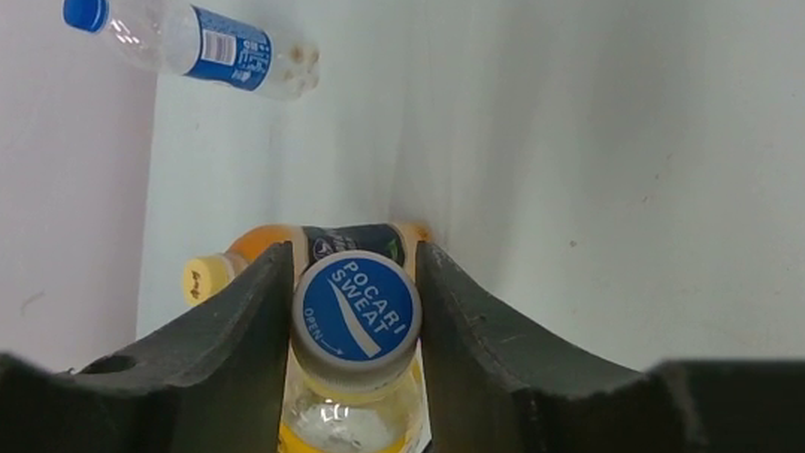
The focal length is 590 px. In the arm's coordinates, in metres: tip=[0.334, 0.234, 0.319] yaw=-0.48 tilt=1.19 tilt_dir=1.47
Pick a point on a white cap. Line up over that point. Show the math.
White cap: pixel (356, 313)
Going straight down, the gripper lands at: (676, 267)
Offset right in the picture: about 0.017 m (measured in the arm's xy plane; from this camera angle, the point appears left of the landing spot)
Offset up in the picture: about -0.014 m
Picture right, in the arm's axes = (cos(yaw), sin(yaw)) = (cos(-0.48), sin(-0.48)) = (0.887, -0.462)
Picture up, in the arm's axes = (-sin(yaw), cos(yaw)) = (0.462, 0.887)
Move = offset right * picture right + offset up * picture up = 0.017 * (0.887, -0.462) + (-0.014) * (0.462, 0.887) = (0.009, -0.020) m
Target = tip + move = (0.334, 0.234) + (0.009, -0.020) = (0.343, 0.214) m
Length of the move = sqrt(0.009^2 + (-0.020)^2) = 0.022 m
Lined up to begin with (within 0.02 m)? 0.022 >= 0.02, so no
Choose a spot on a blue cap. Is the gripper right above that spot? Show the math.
Blue cap: pixel (87, 6)
Going straight down, the gripper lands at: (676, 267)
Offset right in the picture: about -0.310 m
Offset up in the picture: about 0.188 m
Picture right, in the arm's axes = (cos(yaw), sin(yaw)) = (cos(-0.48), sin(-0.48)) = (0.887, -0.462)
Picture up, in the arm's axes = (-sin(yaw), cos(yaw)) = (0.462, 0.887)
Move = offset right * picture right + offset up * picture up = -0.310 * (0.887, -0.462) + 0.188 * (0.462, 0.887) = (-0.188, 0.310) m
Target = tip + move = (0.334, 0.234) + (-0.188, 0.310) = (0.146, 0.544) m
Length of the move = sqrt((-0.188)^2 + 0.310^2) = 0.363 m
Lined up (within 0.02 m)? 0.363 >= 0.02, so no
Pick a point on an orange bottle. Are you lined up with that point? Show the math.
Orange bottle: pixel (206, 275)
Going straight down, the gripper lands at: (676, 267)
Offset right in the picture: about -0.182 m
Offset up in the picture: about -0.005 m
Picture right, in the arm's axes = (cos(yaw), sin(yaw)) = (cos(-0.48), sin(-0.48)) = (0.887, -0.462)
Picture up, in the arm's axes = (-sin(yaw), cos(yaw)) = (0.462, 0.887)
Move = offset right * picture right + offset up * picture up = -0.182 * (0.887, -0.462) + (-0.005) * (0.462, 0.887) = (-0.164, 0.080) m
Target = tip + move = (0.334, 0.234) + (-0.164, 0.080) = (0.170, 0.314) m
Length of the move = sqrt((-0.164)^2 + 0.080^2) = 0.182 m
Lined up (within 0.02 m)? 0.182 >= 0.02, so no
